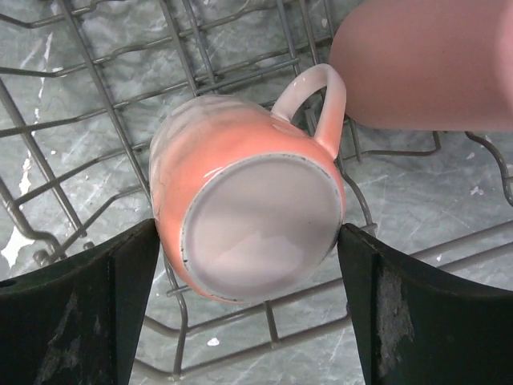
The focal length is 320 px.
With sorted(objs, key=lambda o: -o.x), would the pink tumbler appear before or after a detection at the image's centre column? before
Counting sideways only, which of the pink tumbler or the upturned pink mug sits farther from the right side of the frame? the upturned pink mug
